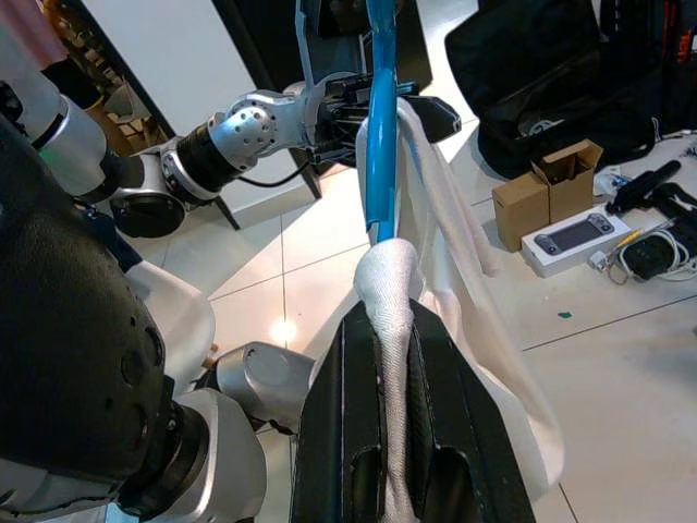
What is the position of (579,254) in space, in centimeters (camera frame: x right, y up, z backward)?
(57.4, 0.5, -108.2)

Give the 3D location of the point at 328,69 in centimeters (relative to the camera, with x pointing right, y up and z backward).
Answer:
(-1.3, 13.1, -31.0)

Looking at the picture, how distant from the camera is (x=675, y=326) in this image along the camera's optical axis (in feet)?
3.065

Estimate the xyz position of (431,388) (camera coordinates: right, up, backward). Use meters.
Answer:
(0.014, -0.021, -0.071)

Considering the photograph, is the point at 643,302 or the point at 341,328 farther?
the point at 643,302

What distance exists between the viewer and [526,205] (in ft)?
3.635

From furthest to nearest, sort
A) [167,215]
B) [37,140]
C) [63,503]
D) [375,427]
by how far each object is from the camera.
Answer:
[167,215]
[37,140]
[63,503]
[375,427]

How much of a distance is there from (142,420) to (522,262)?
1086mm

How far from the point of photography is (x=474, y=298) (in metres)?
0.144

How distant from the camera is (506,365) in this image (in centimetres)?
13.6

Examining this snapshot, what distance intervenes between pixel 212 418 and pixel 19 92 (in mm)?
271

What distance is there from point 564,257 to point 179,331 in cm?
91.4

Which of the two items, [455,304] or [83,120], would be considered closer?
[455,304]

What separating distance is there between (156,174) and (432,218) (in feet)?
1.073

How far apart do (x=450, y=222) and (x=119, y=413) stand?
0.727ft

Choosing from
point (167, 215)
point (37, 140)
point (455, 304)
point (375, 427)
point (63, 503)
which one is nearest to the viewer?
point (375, 427)

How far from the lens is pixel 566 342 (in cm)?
99.5

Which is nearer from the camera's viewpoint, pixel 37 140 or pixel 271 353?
pixel 37 140

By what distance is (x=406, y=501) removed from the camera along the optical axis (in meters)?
0.072

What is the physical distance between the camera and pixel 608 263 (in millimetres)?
1063

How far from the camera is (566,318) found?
102.9 cm

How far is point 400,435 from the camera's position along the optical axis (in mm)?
76

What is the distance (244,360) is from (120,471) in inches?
7.91
